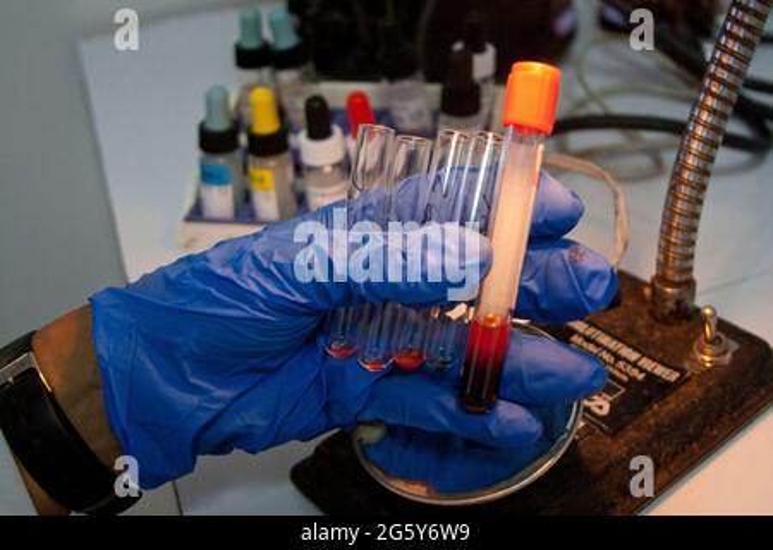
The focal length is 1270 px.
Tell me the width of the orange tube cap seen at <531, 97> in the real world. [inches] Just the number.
0.6
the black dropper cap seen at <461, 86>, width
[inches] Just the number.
0.6
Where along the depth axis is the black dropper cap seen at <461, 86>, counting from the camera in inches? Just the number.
21.8
